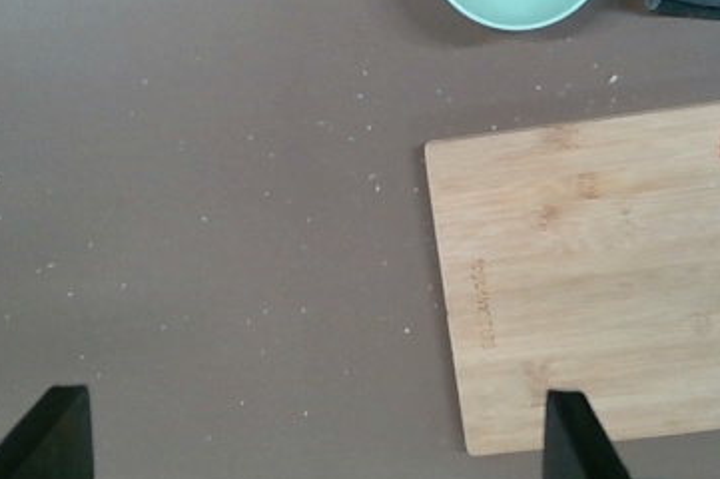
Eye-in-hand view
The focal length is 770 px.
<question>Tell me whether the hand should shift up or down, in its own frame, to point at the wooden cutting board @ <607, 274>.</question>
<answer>Down.</answer>
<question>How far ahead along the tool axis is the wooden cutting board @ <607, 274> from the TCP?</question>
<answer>Approximately 37.5 cm.</answer>
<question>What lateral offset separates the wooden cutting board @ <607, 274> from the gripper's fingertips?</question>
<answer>Right by 17.9 cm.</answer>
